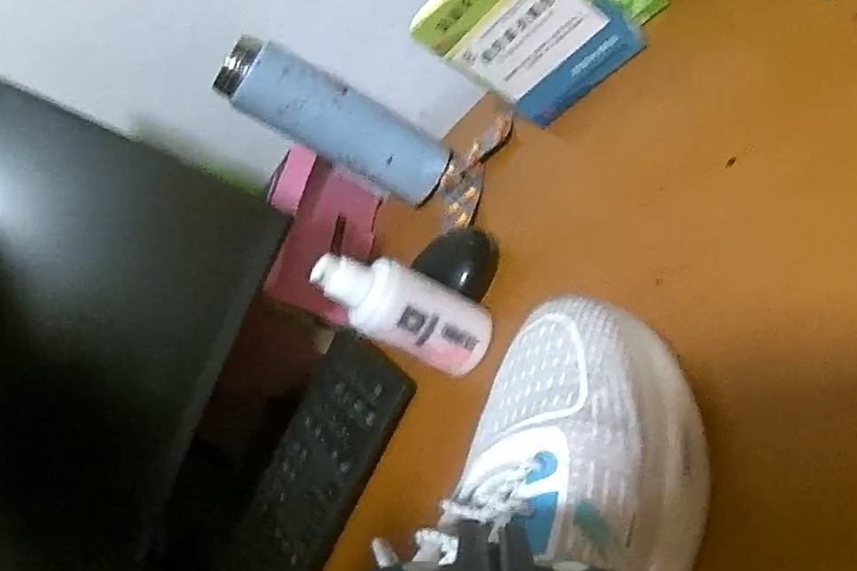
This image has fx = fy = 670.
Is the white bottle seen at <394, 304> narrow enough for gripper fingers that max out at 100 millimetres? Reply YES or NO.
YES
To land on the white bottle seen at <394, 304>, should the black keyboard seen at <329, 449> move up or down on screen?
up
